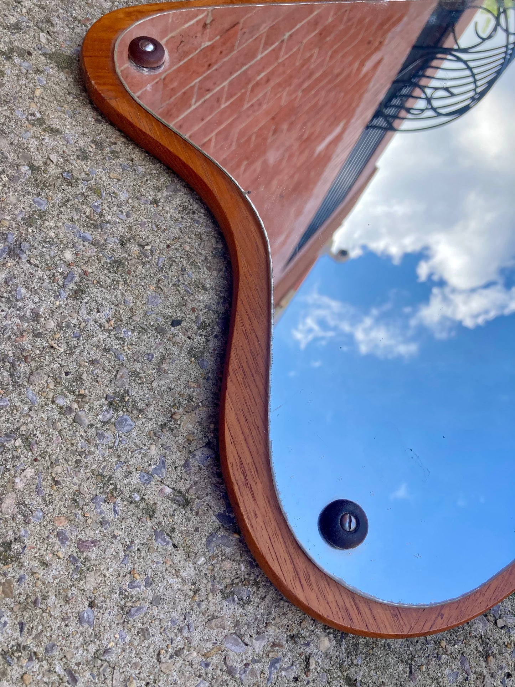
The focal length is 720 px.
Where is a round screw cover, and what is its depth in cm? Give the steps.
Pixel: (343, 524)
Opposite edges: (328, 503), (358, 545)
Apparent size = sqrt((358 - 328)**2 + (545 - 503)**2) = 52 px
Physical size ~ 2.0 cm
Depth = focal length * physical size / apparent size = 720 * 2.0 / 52 = 27.7 cm
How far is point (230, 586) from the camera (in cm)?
28.1
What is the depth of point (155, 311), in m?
0.326
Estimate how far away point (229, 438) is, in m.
0.286
